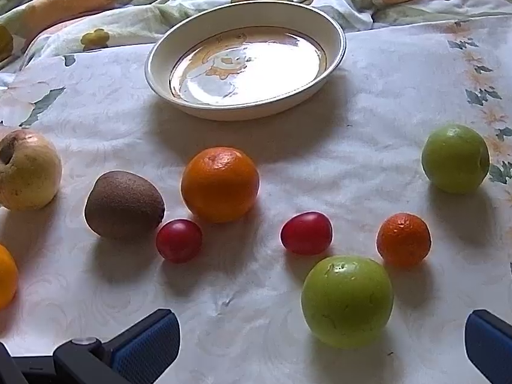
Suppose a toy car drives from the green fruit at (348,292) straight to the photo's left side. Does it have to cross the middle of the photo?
yes
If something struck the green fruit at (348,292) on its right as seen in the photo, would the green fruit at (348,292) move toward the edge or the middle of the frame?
the middle
